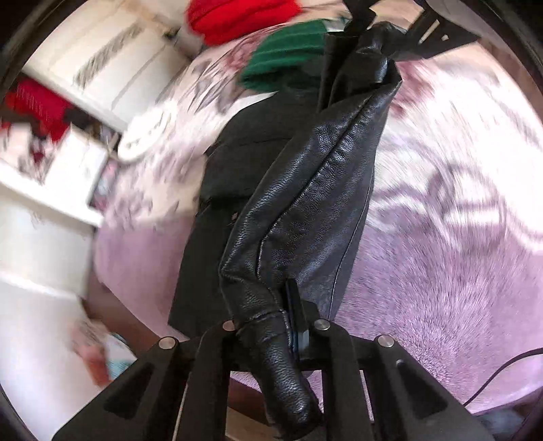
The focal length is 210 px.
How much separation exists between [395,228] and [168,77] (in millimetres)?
2016

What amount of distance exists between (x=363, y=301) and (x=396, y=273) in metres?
0.06

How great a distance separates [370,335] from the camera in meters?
0.24

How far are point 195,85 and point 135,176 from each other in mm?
472

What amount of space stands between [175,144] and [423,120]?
0.64 m

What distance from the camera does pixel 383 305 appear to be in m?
0.24

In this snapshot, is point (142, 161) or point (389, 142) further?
point (142, 161)

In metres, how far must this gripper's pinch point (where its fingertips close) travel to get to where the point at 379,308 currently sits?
0.20

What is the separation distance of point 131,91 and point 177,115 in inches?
41.44

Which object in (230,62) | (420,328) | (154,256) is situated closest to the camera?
(420,328)

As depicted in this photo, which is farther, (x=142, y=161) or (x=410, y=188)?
(x=142, y=161)

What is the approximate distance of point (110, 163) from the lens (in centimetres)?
119.9

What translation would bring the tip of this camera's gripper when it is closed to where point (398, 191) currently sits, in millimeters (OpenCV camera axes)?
(185, -94, 130)

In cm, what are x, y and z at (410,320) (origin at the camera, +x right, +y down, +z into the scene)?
(19.2, 12.2, 22.3)

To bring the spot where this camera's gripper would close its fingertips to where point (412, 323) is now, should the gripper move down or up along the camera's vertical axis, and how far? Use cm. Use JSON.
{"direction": "down", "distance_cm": 9.2}

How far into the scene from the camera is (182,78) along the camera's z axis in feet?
2.81

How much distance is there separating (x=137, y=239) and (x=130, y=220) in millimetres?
116

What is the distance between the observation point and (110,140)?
3.895ft

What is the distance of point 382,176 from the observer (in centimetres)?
27.3

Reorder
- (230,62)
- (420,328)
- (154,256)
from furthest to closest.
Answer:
(230,62) > (154,256) > (420,328)

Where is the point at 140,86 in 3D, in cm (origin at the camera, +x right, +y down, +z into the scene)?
(-104.3, -115.8, 110.6)

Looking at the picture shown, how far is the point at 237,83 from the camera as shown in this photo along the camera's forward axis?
0.52 metres

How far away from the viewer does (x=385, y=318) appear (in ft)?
0.78

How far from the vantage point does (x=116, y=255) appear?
22.19 inches

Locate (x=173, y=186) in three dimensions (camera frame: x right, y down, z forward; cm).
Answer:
(-24.9, -11.5, 48.1)

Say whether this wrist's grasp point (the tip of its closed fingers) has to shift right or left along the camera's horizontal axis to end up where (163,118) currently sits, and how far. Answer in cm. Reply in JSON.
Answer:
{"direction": "left", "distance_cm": 41.2}

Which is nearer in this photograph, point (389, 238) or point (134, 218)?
point (389, 238)
